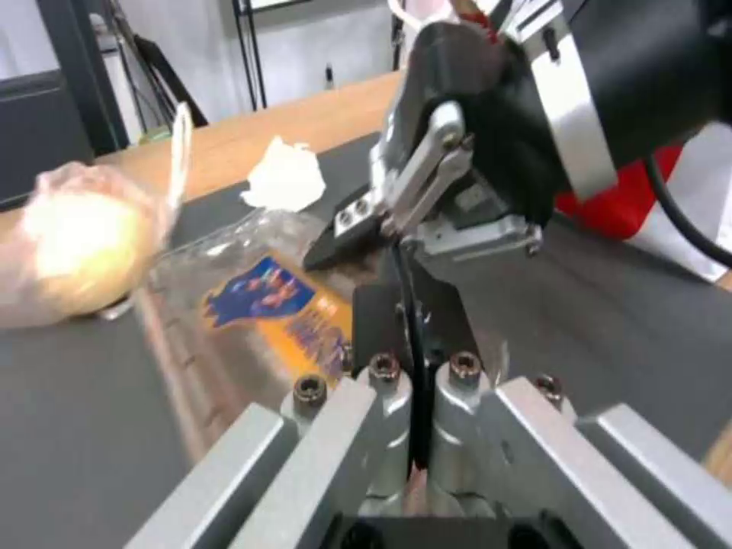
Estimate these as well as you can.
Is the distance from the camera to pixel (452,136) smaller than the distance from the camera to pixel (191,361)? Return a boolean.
True
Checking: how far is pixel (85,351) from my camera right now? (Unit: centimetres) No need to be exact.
About 23 cm
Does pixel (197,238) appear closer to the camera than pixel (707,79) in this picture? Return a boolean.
False
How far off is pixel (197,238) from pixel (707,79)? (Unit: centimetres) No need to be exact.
About 32 cm
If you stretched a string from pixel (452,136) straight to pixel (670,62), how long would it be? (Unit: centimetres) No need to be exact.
About 6 cm
